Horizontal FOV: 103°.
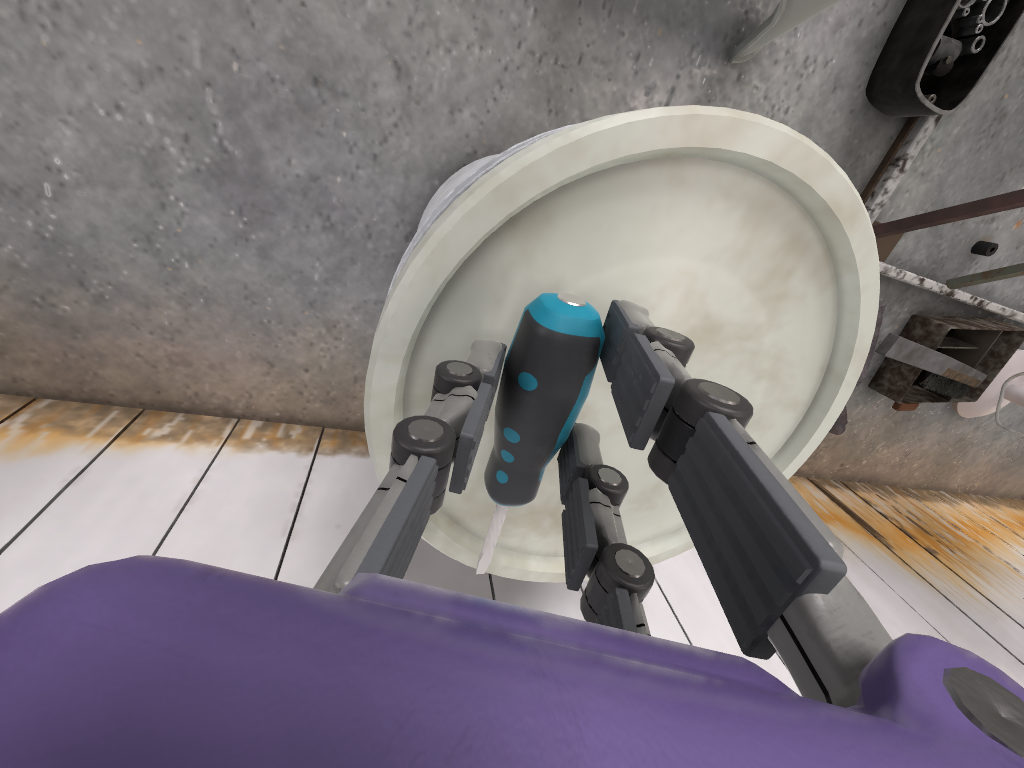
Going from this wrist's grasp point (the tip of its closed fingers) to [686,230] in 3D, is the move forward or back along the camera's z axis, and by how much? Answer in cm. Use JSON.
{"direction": "forward", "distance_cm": 4.6}

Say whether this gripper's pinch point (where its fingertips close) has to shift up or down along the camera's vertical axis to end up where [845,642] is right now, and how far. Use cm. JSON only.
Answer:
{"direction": "down", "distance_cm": 2.3}

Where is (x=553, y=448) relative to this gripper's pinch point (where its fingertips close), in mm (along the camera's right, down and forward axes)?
(5, 19, 9)

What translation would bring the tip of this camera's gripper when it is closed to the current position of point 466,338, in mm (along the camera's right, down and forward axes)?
(-32, -28, 51)

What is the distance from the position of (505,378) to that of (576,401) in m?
0.027

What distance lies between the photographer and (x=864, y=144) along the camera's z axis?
550 millimetres

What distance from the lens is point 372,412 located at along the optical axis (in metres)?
0.196

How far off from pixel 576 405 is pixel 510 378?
0.083 feet

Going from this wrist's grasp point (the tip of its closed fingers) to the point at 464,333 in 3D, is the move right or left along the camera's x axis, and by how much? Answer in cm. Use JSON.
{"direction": "left", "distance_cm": 3.3}

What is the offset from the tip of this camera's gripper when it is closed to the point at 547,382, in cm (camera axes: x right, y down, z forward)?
(0.1, -0.6, -1.1)

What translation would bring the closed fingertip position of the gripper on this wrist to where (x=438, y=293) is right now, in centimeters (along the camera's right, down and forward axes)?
(-4.3, -4.6, 3.4)

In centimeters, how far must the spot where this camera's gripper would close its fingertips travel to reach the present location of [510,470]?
3.5

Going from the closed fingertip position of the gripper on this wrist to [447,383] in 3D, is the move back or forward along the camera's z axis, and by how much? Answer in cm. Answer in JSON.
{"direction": "back", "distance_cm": 2.3}

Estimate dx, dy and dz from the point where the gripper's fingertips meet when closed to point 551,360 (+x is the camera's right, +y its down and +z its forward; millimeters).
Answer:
(2, -14, -14)

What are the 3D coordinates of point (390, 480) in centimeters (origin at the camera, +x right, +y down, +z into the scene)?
(-2.6, 2.1, 8.8)

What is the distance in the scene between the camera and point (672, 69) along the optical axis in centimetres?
46.0

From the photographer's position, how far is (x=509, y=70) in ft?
1.413

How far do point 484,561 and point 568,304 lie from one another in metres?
0.145

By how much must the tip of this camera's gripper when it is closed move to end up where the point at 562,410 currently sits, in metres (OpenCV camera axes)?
(0.007, 0.003, -0.003)

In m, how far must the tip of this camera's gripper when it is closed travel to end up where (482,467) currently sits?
0.107
